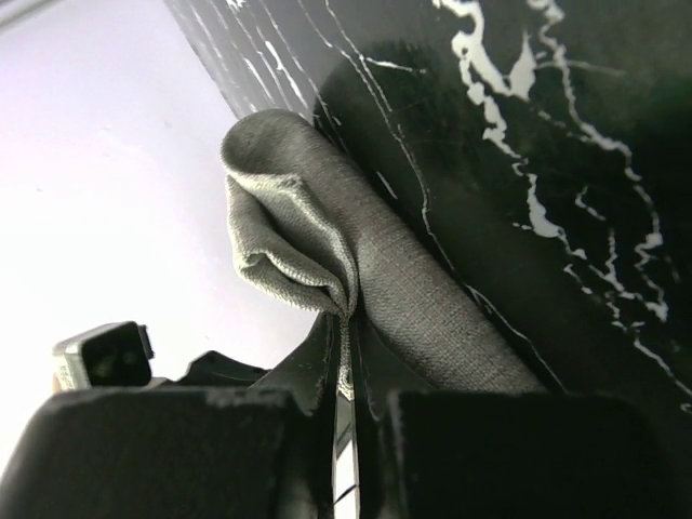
point 287,194 distance to camera: 127 mm
point 75,30 depth (from camera): 541 mm
point 75,24 depth from viewpoint: 540 mm
point 235,345 vs point 387,294 nearer: point 387,294
depth at point 583,257: 60 mm
